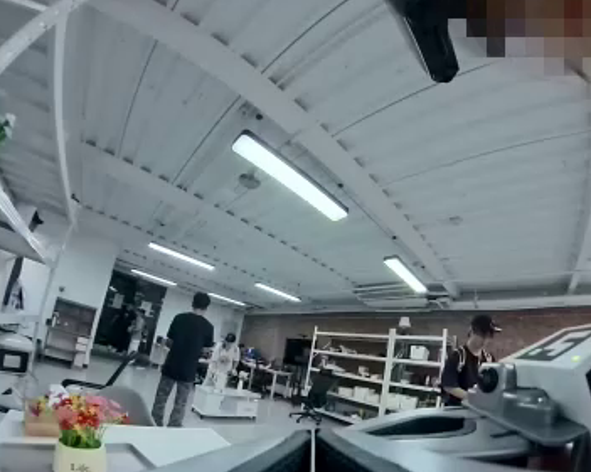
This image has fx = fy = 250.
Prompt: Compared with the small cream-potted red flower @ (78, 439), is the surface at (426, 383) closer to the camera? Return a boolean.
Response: False

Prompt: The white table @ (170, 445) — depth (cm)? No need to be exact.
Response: 63 cm

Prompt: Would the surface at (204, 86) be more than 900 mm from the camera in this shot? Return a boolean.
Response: True

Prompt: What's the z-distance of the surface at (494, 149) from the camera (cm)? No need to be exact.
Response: 177 cm

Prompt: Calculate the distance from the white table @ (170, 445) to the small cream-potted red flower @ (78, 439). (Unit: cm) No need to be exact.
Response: 44 cm

